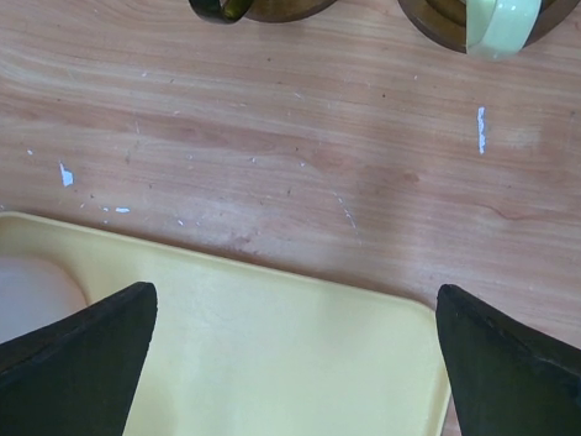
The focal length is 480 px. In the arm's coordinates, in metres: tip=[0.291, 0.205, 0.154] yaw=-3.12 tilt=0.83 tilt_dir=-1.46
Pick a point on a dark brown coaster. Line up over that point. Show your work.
Dark brown coaster: at (437, 14)
Going straight down, the gripper lands at: (325, 257)
Gap right in the picture: about 0.061 m
Gap up in the picture: about 0.136 m
Picture right, in the arm's axes = (cos(yaw), sin(yaw)) = (cos(-3.12), sin(-3.12)) = (-1.000, -0.022)
Picture up, in the arm's axes = (-sin(yaw), cos(yaw)) = (0.022, -1.000)
Move = gap right * picture right + gap up * picture up = 0.061 * (-1.000, -0.022) + 0.136 * (0.022, -1.000) = (-0.058, -0.137) m
New position = tip + move = (0.291, 0.205) + (-0.058, -0.137) = (0.233, 0.068) m
Length of the move = sqrt((-0.058)^2 + (-0.137)^2) = 0.149 m
Lined up before moving (within 0.02 m)? 0.149 >= 0.02, so no
